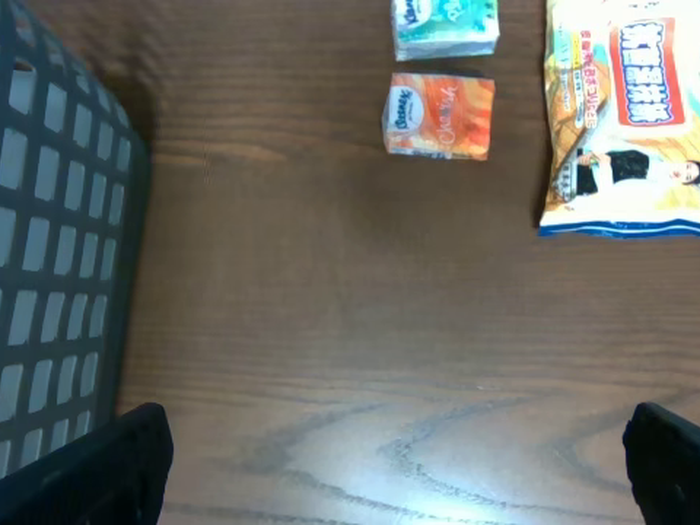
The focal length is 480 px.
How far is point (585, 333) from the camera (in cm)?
33.0
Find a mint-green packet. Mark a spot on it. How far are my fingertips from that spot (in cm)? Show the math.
Where the fingertips would meet: pixel (388, 430), depth ~ 9.5 cm
Mint-green packet: pixel (442, 28), depth ~ 32.9 cm
Ahead = object depth - fingertip depth = 32.9 - 9.5 = 23.4 cm
Right of the fingertips ~ 3.5 cm
Down from the fingertips ~ -19.8 cm
Straight-line distance = sqrt(ahead**2 + right**2 + down**2) = sqrt(23.4**2 + 3.5**2 + (-19.8)**2) = 30.9 cm
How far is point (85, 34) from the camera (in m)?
0.374
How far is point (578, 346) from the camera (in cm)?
32.9
